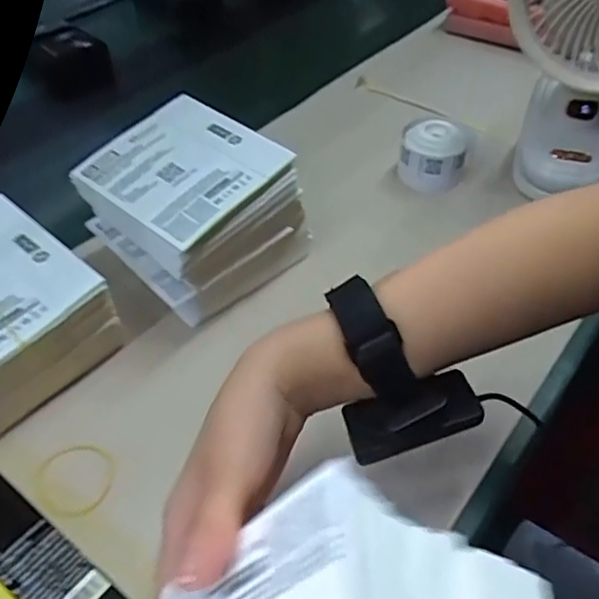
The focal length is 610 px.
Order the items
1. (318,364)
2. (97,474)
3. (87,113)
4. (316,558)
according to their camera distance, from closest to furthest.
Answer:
(316,558) < (318,364) < (97,474) < (87,113)

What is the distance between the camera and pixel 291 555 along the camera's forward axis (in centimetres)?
19.7

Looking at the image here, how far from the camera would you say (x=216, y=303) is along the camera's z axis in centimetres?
45.6

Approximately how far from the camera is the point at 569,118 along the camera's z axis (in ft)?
1.777

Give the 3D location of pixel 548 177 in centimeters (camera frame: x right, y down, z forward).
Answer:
(22.3, -10.9, 54.3)

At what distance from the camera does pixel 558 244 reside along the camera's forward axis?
29.7cm

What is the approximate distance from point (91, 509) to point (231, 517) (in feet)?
0.534

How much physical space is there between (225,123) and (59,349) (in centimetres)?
20.3

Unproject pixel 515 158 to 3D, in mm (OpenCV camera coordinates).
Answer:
(204, -132, 570)

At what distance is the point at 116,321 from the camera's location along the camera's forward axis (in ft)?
1.370

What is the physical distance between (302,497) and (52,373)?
0.249 m

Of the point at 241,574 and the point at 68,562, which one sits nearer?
the point at 241,574

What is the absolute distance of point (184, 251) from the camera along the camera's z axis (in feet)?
1.274

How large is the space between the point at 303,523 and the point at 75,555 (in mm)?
200

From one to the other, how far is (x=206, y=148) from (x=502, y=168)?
29.3 centimetres

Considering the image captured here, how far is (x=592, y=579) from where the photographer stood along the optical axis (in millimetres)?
461

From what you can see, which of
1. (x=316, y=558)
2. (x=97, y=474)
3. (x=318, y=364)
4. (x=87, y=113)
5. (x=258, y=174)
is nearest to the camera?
(x=316, y=558)

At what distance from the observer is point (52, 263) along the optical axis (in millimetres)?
394

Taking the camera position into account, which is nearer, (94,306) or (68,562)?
(68,562)

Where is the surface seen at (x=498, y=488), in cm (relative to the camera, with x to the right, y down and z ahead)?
(12.5, 11.9, 38.1)

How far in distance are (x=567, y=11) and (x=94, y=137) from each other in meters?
0.639

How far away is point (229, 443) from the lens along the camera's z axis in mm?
251
